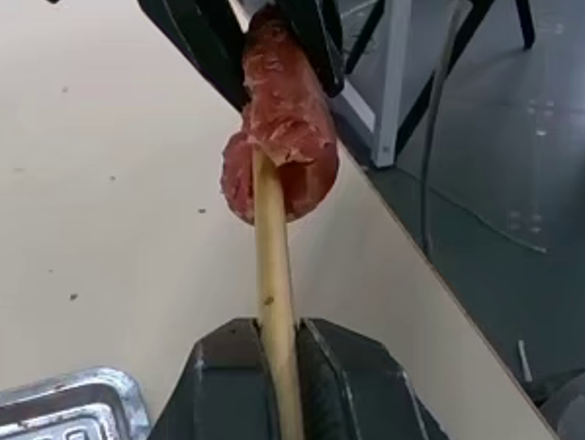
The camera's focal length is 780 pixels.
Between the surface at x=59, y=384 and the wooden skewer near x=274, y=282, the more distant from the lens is the surface at x=59, y=384.
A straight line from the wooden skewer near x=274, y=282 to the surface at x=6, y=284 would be 27.5 cm long.
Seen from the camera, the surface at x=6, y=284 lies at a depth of 34.5 cm.
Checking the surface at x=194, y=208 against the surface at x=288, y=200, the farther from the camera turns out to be the surface at x=194, y=208.
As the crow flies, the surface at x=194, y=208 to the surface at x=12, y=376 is 12.7 cm.
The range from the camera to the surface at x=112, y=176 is 41.2 cm.
